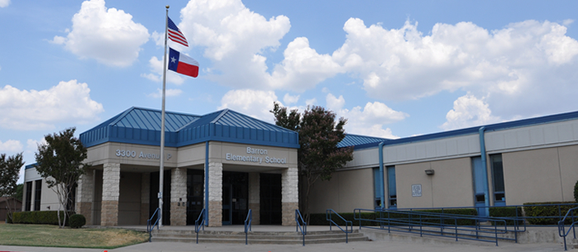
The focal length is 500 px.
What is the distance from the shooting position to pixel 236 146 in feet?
78.5

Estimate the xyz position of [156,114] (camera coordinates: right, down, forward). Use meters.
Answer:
(-7.44, -0.65, 28.00)

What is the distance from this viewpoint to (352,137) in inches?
1314

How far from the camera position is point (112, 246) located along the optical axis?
53.0ft

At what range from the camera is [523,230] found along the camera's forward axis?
17328mm

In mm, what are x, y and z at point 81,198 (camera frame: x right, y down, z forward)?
(-10693, 3749, 25641)

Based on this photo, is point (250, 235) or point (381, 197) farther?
point (381, 197)

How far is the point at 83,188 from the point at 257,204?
9.29m

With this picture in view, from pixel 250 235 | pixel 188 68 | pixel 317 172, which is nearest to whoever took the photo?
pixel 250 235

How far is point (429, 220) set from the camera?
72.0 feet

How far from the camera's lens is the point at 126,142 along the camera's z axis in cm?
2409

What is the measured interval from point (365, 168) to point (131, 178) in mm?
13219

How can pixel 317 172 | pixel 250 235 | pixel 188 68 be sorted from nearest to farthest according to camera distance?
1. pixel 250 235
2. pixel 188 68
3. pixel 317 172

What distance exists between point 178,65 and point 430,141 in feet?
40.8

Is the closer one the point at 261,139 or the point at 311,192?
the point at 261,139

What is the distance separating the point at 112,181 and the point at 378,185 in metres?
13.3

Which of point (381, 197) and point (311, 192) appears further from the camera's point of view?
point (311, 192)

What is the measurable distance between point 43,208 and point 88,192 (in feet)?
33.0

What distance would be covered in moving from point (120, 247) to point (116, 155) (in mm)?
8383

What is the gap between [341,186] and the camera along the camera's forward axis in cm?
2817

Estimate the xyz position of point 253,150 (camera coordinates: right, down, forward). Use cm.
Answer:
(-175, 122, 2450)

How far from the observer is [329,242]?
17906mm

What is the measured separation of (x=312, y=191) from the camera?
30.0 meters
